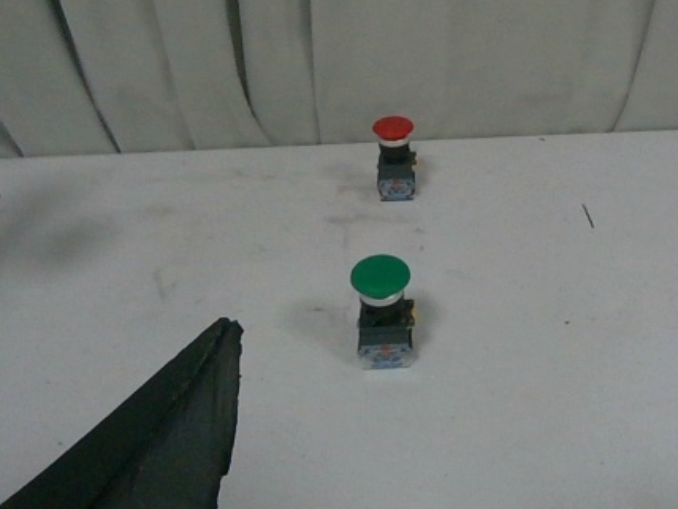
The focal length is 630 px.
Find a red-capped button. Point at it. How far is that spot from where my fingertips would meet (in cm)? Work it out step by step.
Where the fingertips would meet: at (471, 320), depth: about 10.0 cm
Red-capped button: at (392, 127), depth: about 58.3 cm
Ahead = object depth - fingertip depth = 58.3 - 10.0 = 48.3 cm
Right of the fingertips: about -3.6 cm
Down from the fingertips: about -7.0 cm
Total distance = sqrt(ahead^2 + right^2 + down^2) = sqrt(48.3^2 + (-3.6)^2 + (-7.0)^2) = 48.9 cm
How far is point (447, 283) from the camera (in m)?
0.508
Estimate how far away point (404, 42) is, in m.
0.628
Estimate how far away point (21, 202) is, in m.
0.630
